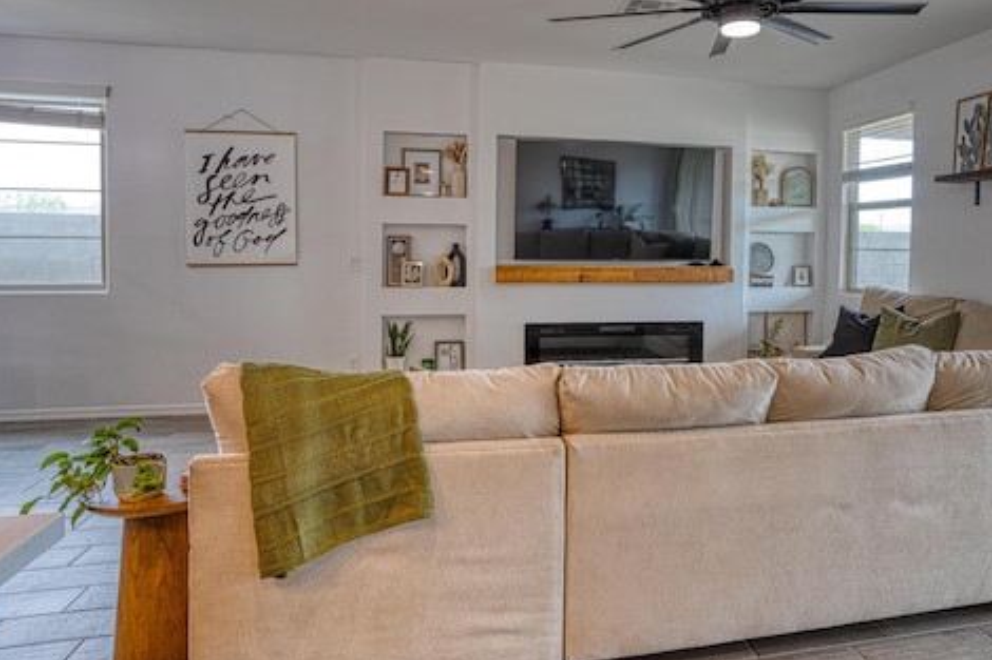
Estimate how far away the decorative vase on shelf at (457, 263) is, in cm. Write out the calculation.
Edge pixels: (455, 242), (460, 286)
Physical size ≈ 34.4 cm
Size in the image = √((460 − 455)² + (286 − 242)²) = 44 px
Focal length ≈ 660 px
Depth = focal length × physical size / size in the image = 660 × 34.4 / 44 = 516.0 cm
